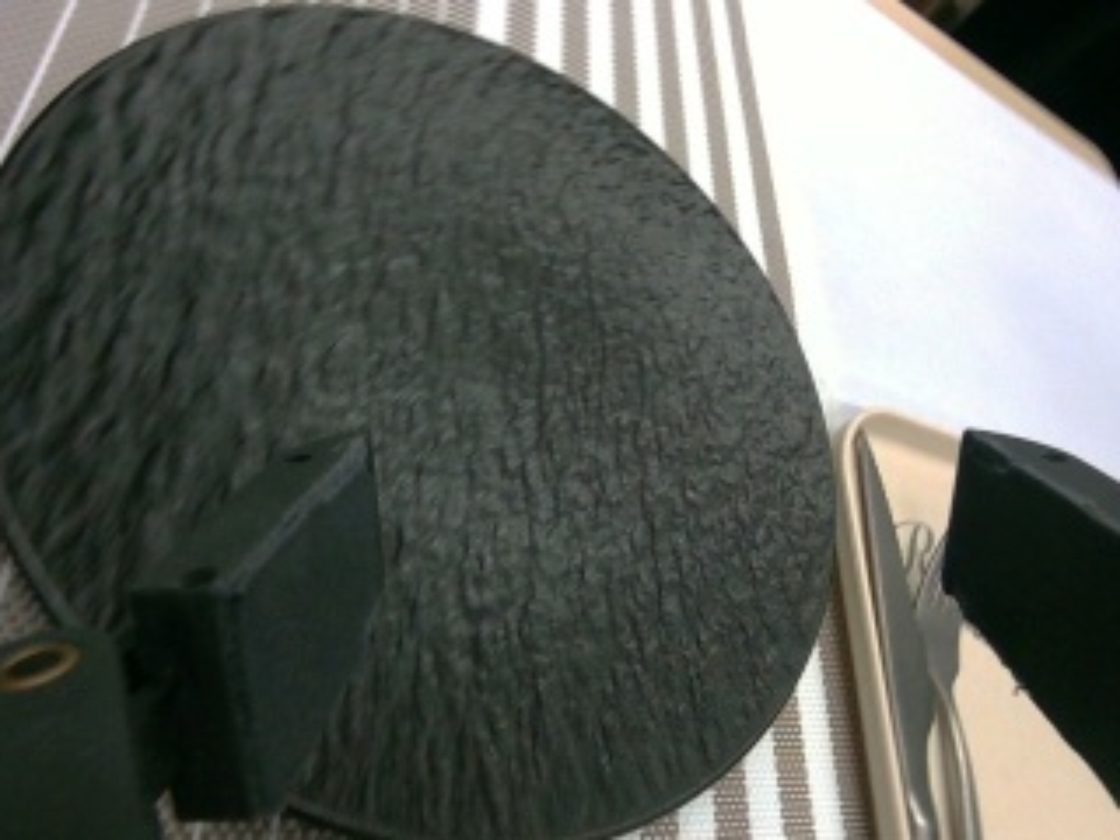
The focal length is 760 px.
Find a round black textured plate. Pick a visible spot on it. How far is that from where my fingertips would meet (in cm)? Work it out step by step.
Where the fingertips would meet: at (670, 471), depth ≈ 11.4 cm
Round black textured plate: at (390, 383), depth ≈ 17.7 cm
Ahead = object depth − fingertip depth = 17.7 − 11.4 = 6.3 cm
Right of the fingertips ≈ -6.0 cm
Down from the fingertips ≈ -1.6 cm
Distance = √(ahead² + right² + down²) = √(6.3² + (-6.0)² + (-1.6)²) = 8.8 cm
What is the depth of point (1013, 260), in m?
0.439
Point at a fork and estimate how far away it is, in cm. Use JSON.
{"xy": [943, 645], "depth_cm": 25.9}
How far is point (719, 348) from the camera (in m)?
0.239
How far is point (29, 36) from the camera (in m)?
0.173
